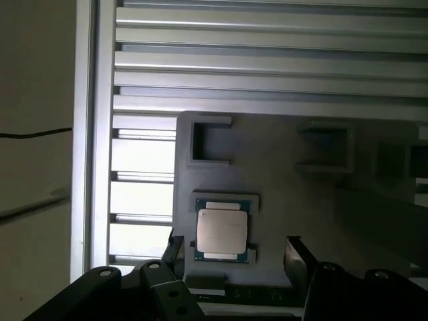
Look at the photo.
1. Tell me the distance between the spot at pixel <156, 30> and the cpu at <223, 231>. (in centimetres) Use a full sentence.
Measured in 3D, the distance from the spot at pixel <156, 30> to the cpu at <223, 231> is 18.9 cm.
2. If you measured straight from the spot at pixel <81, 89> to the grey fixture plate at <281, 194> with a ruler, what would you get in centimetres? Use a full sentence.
The distance separating the spot at pixel <81, 89> and the grey fixture plate at <281, 194> is roughly 20.5 cm.
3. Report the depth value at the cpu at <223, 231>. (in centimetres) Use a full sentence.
The cpu at <223, 231> is at a depth of 22.3 cm.
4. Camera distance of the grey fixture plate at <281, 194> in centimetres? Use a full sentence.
The depth at the grey fixture plate at <281, 194> is 23.6 cm.
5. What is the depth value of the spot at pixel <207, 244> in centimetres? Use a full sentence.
The spot at pixel <207, 244> lies at roughly 22.4 cm from the camera.
